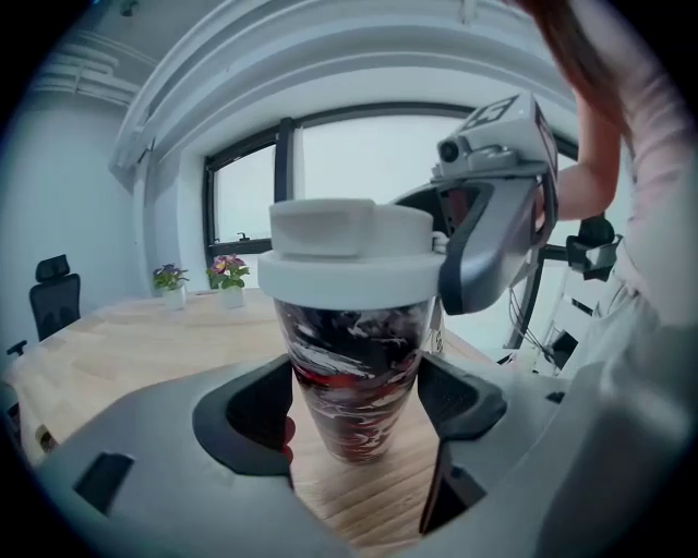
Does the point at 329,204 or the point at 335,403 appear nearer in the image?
the point at 329,204

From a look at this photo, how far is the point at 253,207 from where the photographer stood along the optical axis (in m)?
1.10

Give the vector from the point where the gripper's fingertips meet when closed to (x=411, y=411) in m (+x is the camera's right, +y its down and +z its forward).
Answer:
(0.060, 0.101, 0.041)

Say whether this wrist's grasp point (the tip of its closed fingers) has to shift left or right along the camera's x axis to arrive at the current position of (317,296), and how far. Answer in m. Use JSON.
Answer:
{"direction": "left", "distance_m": 0.017}

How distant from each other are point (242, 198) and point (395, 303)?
1520mm

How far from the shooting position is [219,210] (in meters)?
1.18

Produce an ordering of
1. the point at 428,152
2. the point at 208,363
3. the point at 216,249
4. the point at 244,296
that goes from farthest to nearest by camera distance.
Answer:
1. the point at 216,249
2. the point at 428,152
3. the point at 244,296
4. the point at 208,363

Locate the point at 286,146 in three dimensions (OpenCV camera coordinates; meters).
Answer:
(-0.432, -0.859, 0.874)

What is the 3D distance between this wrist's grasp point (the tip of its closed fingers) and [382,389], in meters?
0.05

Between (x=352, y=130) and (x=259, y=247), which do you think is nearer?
(x=352, y=130)

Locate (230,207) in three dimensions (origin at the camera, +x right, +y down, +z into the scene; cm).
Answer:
(-102.5, -58.7, 114.8)

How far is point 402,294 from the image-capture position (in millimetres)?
44

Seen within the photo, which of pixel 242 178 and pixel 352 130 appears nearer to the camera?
pixel 352 130

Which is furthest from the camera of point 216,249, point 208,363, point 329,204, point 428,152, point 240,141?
point 216,249

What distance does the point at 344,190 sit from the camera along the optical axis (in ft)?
3.17

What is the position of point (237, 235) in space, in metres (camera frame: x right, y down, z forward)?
(-0.951, -0.339, 1.184)

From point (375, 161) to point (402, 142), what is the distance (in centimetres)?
21.5

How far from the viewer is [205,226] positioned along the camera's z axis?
1.16 metres

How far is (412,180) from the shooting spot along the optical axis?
2.852 ft

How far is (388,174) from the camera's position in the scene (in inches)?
35.07

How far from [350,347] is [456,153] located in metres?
0.15

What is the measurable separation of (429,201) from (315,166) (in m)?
1.11

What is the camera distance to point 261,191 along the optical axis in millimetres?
1054

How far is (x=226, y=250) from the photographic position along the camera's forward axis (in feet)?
3.96

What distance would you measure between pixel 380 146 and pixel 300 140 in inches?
21.66

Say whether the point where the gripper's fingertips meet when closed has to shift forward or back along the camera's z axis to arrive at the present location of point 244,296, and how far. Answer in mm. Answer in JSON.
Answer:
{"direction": "forward", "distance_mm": 394}

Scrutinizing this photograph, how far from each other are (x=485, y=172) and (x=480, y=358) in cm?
27.5
